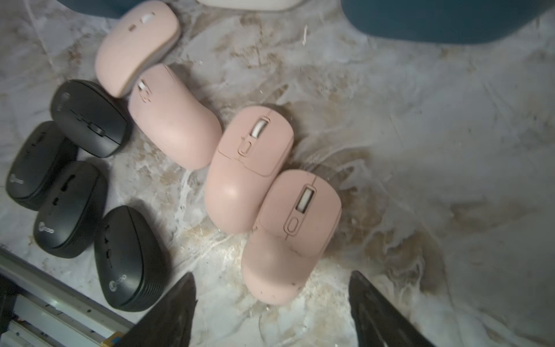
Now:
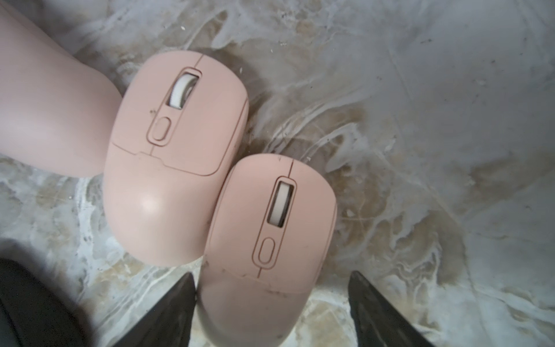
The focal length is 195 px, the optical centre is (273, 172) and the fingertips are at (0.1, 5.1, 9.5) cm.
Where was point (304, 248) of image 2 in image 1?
[316, 229]
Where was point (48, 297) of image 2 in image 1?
[154, 239]
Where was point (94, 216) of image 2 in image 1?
[189, 194]
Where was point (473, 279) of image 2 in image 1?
[451, 293]
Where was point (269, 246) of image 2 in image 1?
[294, 222]
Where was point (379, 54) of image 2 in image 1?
[383, 117]
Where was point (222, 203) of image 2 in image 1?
[270, 195]
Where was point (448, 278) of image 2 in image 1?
[429, 287]
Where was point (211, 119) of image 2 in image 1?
[272, 145]
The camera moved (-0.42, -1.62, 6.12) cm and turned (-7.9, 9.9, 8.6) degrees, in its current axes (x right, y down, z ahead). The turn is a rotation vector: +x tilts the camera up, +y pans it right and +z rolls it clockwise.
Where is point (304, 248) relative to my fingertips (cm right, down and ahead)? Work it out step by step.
Same point in image 1: (316, 229)
Lens distortion: small
Without the rotation = (316, 229) rotated by (7.9, -9.9, -8.6) degrees = (287, 196)
Disparity in y = 196 − 248 = -52 px
Pixels from centre = 196 − 172 = 24 px
Depth = (focal length × move down − pixels from centre × move ahead) ÷ disparity = (195 × (-1.62) − 24 × 6.12) ÷ (-52) = (-315.9 − 146.88) ÷ (-52) = -462.78 ÷ (-52) = 8.9 cm
Right of the camera ≈ 1.4 cm
Down from the camera ≈ 3.3 cm
Offset = (right, down, depth) − fingertips = (1.4, 3.3, 8.9) − (0.1, 5.1, 9.5) = (1.3, -1.8, -0.6) cm
Would the fingertips close on that exact spot? no
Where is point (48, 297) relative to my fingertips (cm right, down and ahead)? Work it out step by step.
Same point in image 1: (154, 239)
Lens distortion: small
Without the rotation = (154, 239) rotated by (7.9, -9.9, -8.6) degrees = (120, 237)
Disparity in x = 120 − 48 = 72 px
Pixels from centre = 120 − 273 = -153 px
Depth = (focal length × move right − pixels from centre × move ahead) ÷ disparity = (195 × (-0.42) − (-153) × 6.12) ÷ 72 = (-81.9 − (-936.36)) ÷ 72 = 854.46 ÷ 72 = 11.9 cm
Right of the camera ≈ -13.8 cm
Down from the camera ≈ 7.2 cm
Offset = (right, down, depth) − fingertips = (-13.8, 7.2, 11.9) − (0.1, 5.1, 9.5) = (-13.9, 2.1, 2.4) cm
Would the fingertips close on that exact spot? no
